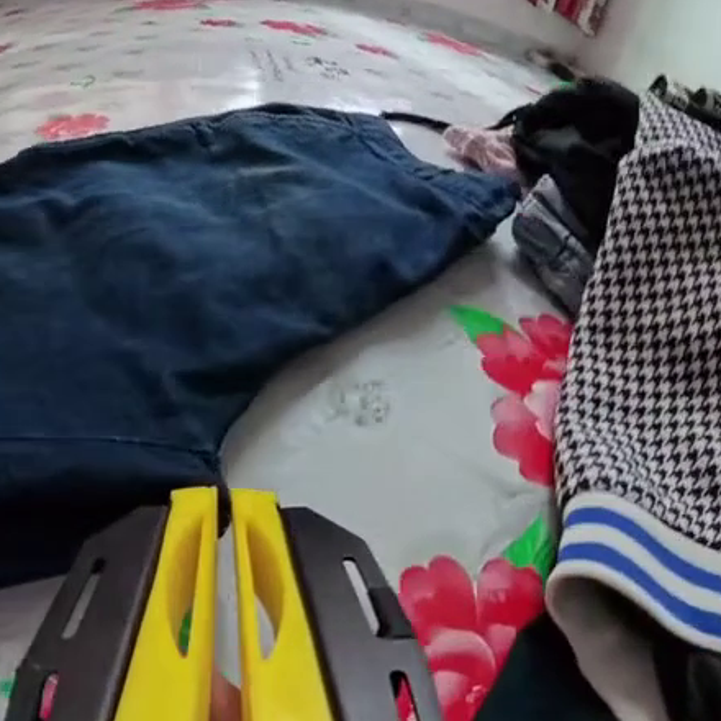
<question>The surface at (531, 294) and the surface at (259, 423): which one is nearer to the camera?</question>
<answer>Pretty sure it's the surface at (259, 423).</answer>
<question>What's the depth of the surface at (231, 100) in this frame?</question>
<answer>The surface at (231, 100) sits about 65.9 centimeters away.</answer>
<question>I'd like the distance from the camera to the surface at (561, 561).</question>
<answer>Depth: 24.3 centimeters.</answer>
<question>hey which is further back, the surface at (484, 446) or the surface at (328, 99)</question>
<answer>The surface at (328, 99) is further away.</answer>
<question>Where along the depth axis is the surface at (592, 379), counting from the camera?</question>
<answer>The surface at (592, 379) sits about 38.5 centimeters away.</answer>
